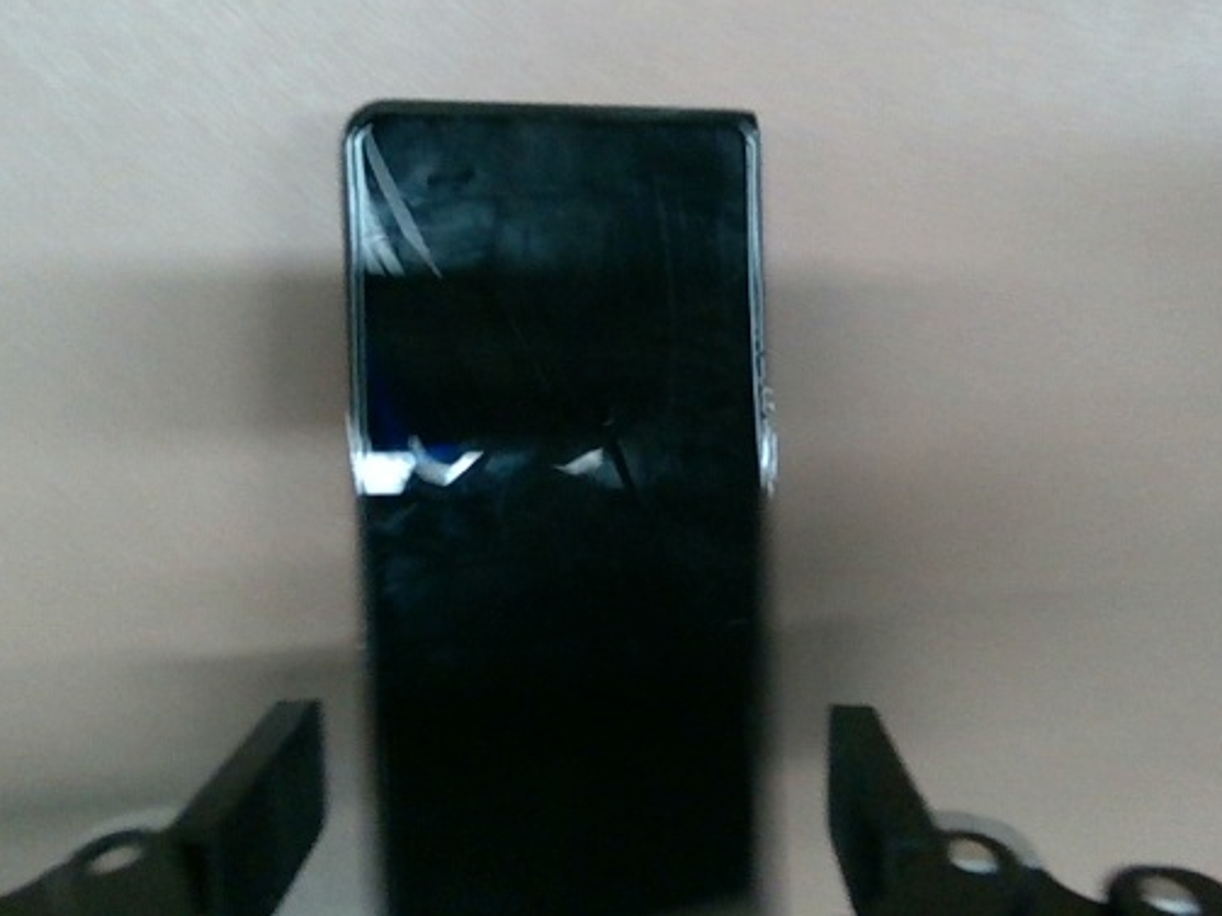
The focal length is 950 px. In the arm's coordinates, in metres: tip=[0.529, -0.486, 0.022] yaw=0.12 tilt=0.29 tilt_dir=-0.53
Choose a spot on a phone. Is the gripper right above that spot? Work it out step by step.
Phone: at (564, 414)
Going straight down, the gripper lands at: (575, 733)
Error right in the image ≈ 0.000 m
Error up in the image ≈ 0.059 m
Image right, in the arm's axes = (cos(yaw), sin(yaw)) = (cos(0.12), sin(0.12)) = (0.993, 0.120)
Image up, in the arm's axes = (-sin(yaw), cos(yaw)) = (-0.120, 0.993)
Move = error right × image right + error up × image up = 0.000 × (0.993, 0.120) + 0.059 × (-0.120, 0.993) = (-0.007, 0.059) m
Target = tip + move = (0.529, -0.486) + (-0.007, 0.059) = (0.522, -0.427) m
Distance to move = √((-0.007)² + 0.059²) = 0.059 m
Lined up (within 0.02 m)? 0.059 ≥ 0.02, so no
